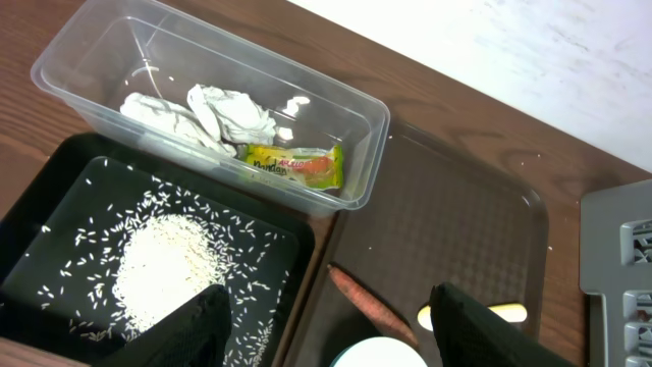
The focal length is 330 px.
Annotating this image, I draw a line starting at the carrot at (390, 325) and ending at the gripper. Does it head right or left?
left
Gripper's trailing side when heading for the carrot, camera view: right or left?
left
The black tray at (59, 202) lands on which side, right or left, if the image is flipped side-to-side?
right
